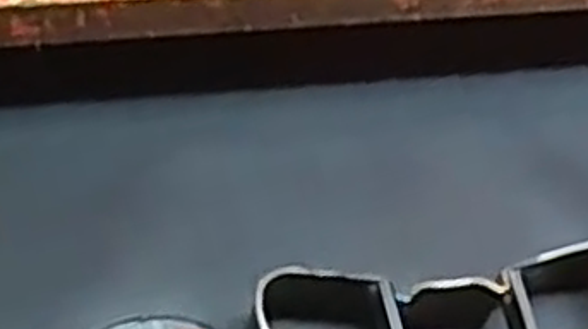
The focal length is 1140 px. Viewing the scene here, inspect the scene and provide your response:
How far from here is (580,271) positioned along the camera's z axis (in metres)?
0.449

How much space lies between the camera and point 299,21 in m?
0.449

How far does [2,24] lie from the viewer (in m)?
0.422

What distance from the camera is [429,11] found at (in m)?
0.459

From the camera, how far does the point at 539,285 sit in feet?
1.468
